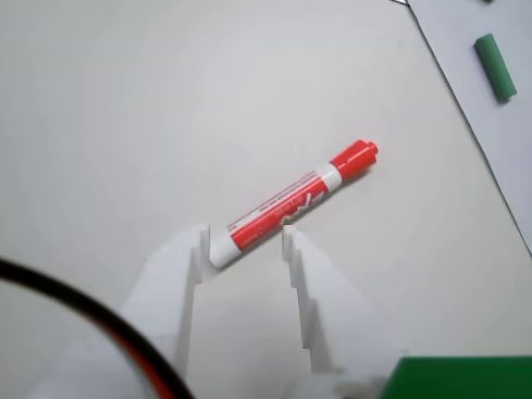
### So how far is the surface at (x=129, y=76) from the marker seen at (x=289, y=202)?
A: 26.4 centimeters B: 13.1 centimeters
B

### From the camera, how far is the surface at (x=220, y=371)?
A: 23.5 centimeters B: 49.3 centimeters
A

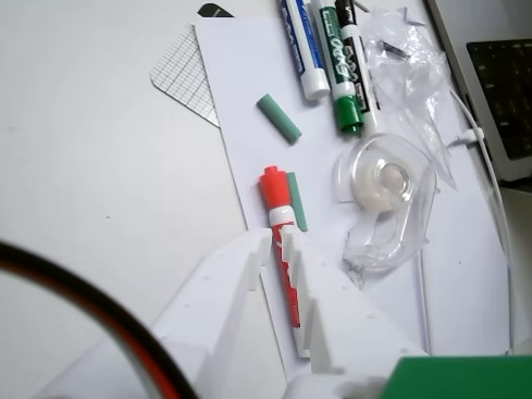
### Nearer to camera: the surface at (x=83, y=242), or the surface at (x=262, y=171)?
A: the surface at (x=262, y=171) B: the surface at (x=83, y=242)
B

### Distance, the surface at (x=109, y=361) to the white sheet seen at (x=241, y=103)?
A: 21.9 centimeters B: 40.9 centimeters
A

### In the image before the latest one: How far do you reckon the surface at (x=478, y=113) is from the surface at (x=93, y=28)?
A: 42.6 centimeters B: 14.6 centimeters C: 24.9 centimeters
C

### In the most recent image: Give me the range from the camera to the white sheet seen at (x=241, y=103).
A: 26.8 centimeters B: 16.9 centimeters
A

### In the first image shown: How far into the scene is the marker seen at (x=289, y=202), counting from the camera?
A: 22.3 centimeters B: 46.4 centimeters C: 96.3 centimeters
A

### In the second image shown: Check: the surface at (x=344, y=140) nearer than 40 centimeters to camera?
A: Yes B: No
A

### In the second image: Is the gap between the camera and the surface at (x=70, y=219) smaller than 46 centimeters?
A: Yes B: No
A

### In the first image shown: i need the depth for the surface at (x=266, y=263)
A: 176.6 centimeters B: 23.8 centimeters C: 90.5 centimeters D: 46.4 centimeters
B

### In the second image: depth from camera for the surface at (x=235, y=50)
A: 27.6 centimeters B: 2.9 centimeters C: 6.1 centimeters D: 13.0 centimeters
A

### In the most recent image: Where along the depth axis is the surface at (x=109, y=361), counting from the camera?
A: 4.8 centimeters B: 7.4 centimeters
B

